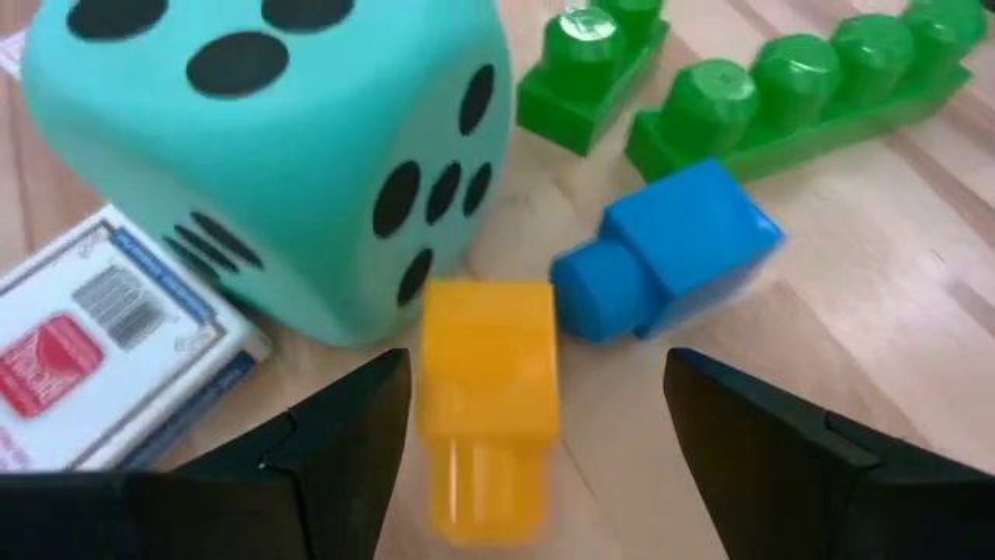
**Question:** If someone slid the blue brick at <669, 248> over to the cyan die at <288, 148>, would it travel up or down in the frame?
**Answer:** up

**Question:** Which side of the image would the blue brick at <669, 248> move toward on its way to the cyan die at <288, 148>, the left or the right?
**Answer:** left

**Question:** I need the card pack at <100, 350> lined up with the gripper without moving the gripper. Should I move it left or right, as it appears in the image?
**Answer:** right

